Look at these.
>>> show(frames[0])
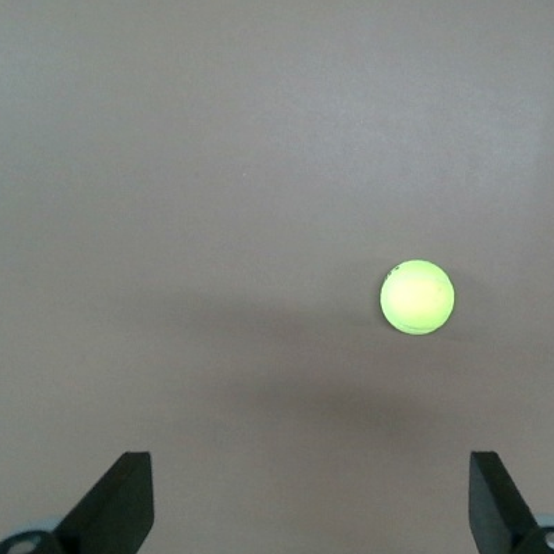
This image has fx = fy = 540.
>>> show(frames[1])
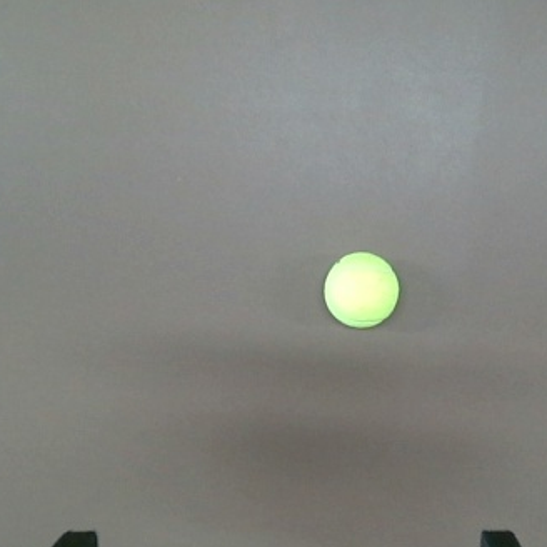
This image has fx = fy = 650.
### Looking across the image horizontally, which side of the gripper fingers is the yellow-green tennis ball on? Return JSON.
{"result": "right"}

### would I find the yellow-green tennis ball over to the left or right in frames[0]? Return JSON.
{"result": "right"}

